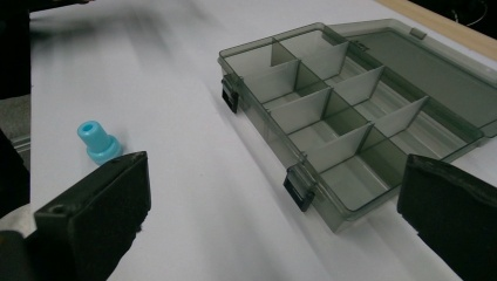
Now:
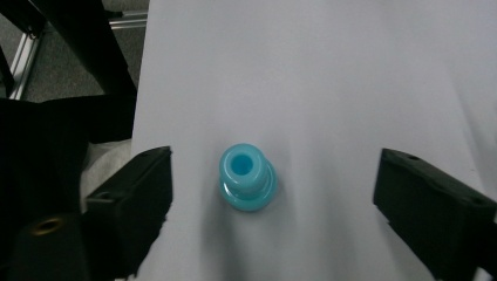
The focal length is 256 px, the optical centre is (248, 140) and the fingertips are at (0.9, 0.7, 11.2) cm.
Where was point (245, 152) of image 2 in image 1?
[89, 123]
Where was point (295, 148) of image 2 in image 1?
[131, 131]
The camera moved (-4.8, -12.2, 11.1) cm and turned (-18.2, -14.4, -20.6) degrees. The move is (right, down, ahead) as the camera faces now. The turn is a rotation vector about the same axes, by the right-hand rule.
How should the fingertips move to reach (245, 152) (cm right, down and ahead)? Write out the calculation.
In image 1: (89, 123)
Lens distortion: small
Corrected for the turn = (89, 123) rotated by (18.2, 14.4, 20.6) degrees = (185, 0)
Parallax in y = 0 - 152 = -152 px
Pixels from centre = 0 - 140 = -140 px
Depth = (focal length · move down - pixels from centre · move ahead) / parallax = (256 · (-12.2) - (-140) · 11.1) / (-152) = (-3123.2 - (-1554)) / (-152) = -1569.2 / (-152) = 10.3 cm
Right of the camera = (x - centre x) · depth / focal length = (245 - 248) · 10.3 / 256 = -0.1 cm
Down from the camera = (y - centre y) · depth / focal length = (152 - 140) · 10.3 / 256 = 0.5 cm
Offset = (right, down, depth) - fingertips = (-0.1, 0.5, 10.3) - (0.9, 0.7, 11.2) = (-1.0, -0.2, -0.9) cm
Would closing now pinch that exact spot? yes
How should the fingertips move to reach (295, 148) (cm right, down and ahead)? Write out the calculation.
In image 1: (131, 131)
Lens distortion: small
Corrected for the turn = (131, 131) rotated by (18.2, 14.4, 20.6) degrees = (220, 20)
Parallax in y = 20 - 148 = -128 px
Pixels from centre = 20 - 140 = -120 px
Depth = (focal length · move down - pixels from centre · move ahead) / parallax = (256 · (-12.2) - (-120) · 11.1) / (-128) = (-3123.2 - (-1332)) / (-128) = -1791.2 / (-128) = 14.0 cm
Right of the camera = (x - centre x) · depth / focal length = (295 - 248) · 14.0 / 256 = 2.6 cm
Down from the camera = (y - centre y) · depth / focal length = (148 - 140) · 14.0 / 256 = 0.4 cm
Offset = (right, down, depth) - fingertips = (2.6, 0.4, 14.0) - (0.9, 0.7, 11.2) = (1.7, -0.3, 2.8) cm
Would closing now pinch that exact spot? no
